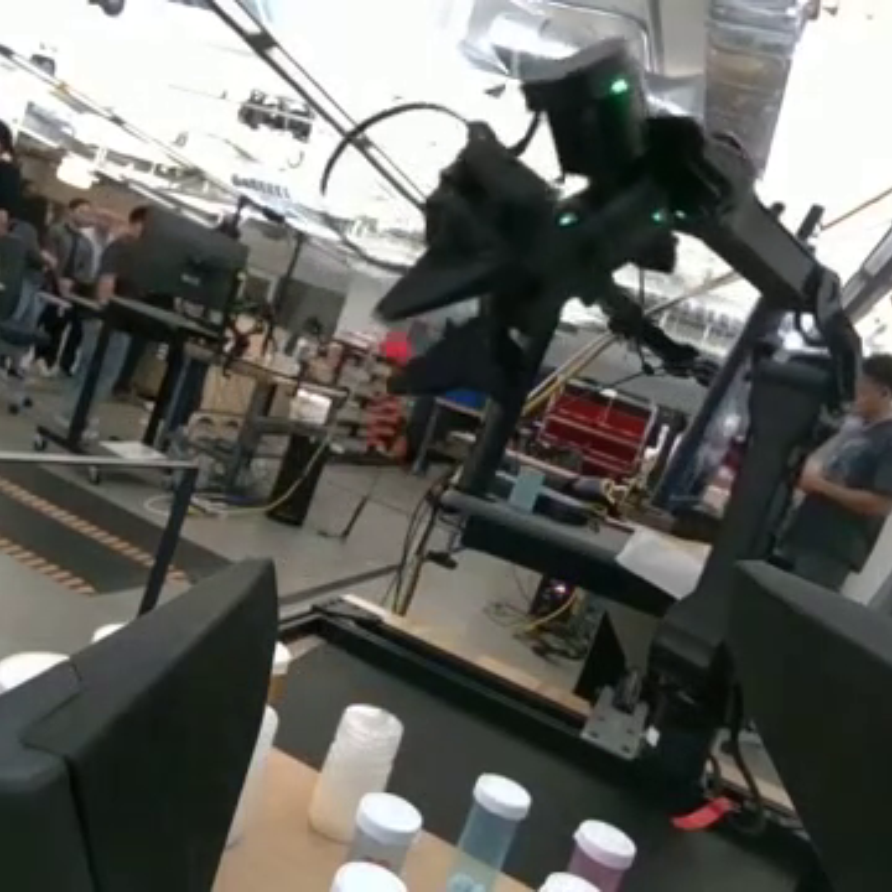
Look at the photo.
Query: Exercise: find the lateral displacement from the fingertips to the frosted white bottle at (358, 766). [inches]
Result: Left: 1.9 in
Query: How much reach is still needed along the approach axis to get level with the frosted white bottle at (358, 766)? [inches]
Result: 8.5 in
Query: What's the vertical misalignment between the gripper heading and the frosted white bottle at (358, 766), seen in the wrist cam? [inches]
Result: Down: 8.6 in
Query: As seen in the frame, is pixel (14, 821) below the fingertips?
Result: Yes
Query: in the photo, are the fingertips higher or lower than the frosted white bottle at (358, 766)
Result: Higher
